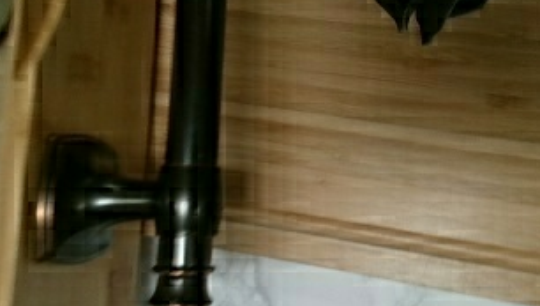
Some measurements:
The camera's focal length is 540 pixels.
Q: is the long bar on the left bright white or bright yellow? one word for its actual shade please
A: dark
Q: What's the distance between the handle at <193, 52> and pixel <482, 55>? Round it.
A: 15cm or so.
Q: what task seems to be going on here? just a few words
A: unclear, maybe reaching for a handle
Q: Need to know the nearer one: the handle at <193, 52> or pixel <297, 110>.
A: The handle at <193, 52>, it seems.
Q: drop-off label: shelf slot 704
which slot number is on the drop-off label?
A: slot 704
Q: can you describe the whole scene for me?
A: a dark, glossy metal bar with copper-toned edges runs up the left side, held by a round-looking mount. behind it is a light brown wood surface with visible grain, and there's a pale, marbled surface along the bottom. a dark, pointed shape pokes in at the top right.
